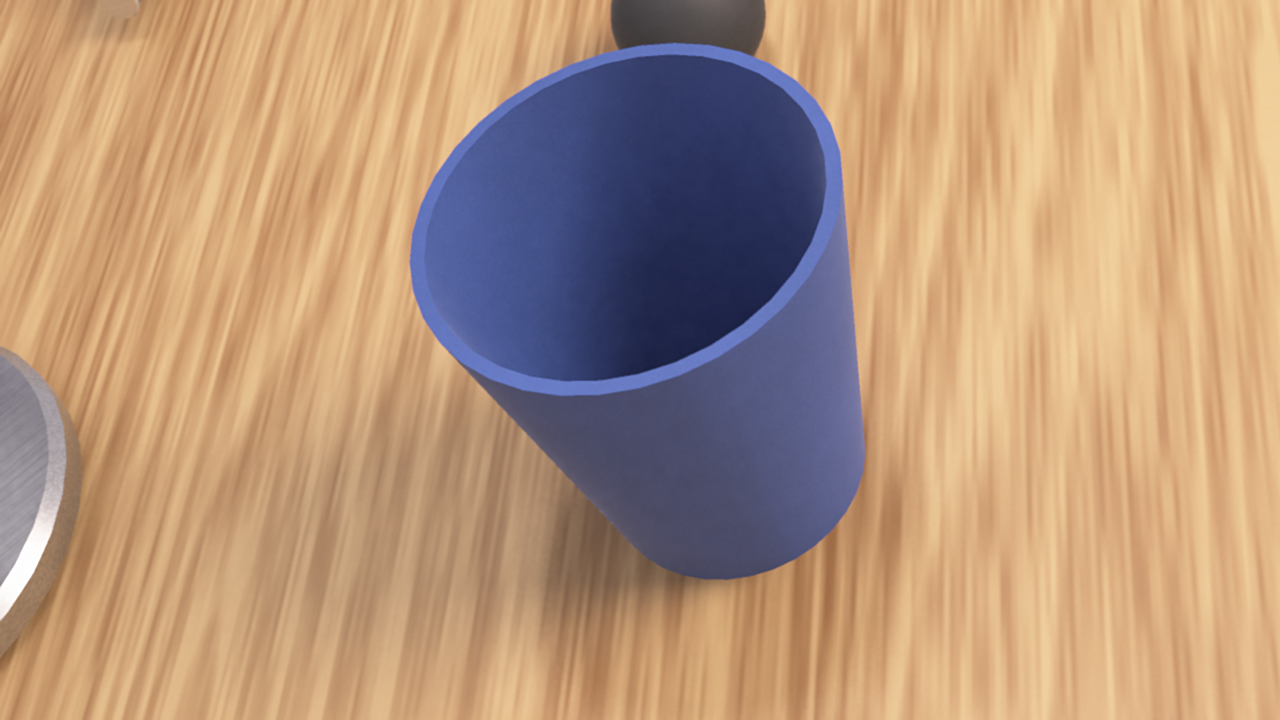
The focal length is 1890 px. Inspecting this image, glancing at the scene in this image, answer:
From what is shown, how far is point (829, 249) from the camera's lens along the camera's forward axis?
33.8 cm

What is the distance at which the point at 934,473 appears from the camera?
409mm

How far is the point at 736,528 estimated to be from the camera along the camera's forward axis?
38.5cm

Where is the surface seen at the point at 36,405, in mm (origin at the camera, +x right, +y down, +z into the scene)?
(-152, 11, 477)

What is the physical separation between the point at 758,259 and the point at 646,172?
1.26 inches

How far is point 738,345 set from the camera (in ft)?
1.078

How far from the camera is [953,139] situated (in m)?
0.462

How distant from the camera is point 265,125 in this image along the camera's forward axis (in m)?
0.536

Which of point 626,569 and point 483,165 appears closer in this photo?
point 483,165

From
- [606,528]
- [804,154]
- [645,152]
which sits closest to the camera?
[804,154]

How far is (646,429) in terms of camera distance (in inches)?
13.50

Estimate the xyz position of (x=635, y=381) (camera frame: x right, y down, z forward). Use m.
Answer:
(-0.001, 0.004, 0.330)

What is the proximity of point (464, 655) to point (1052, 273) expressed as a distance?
0.158 meters

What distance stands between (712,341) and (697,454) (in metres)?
0.082

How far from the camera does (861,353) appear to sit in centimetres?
43.2

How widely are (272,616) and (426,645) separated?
4.1 cm

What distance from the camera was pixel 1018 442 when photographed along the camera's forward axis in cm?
40.7

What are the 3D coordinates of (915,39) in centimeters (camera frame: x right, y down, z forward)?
(7.0, -8.2, 48.4)

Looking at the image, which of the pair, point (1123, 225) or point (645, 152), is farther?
point (1123, 225)

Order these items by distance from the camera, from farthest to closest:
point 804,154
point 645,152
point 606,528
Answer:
point 606,528, point 645,152, point 804,154

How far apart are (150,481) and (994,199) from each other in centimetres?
21.8

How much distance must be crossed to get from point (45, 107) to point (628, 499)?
0.282 meters
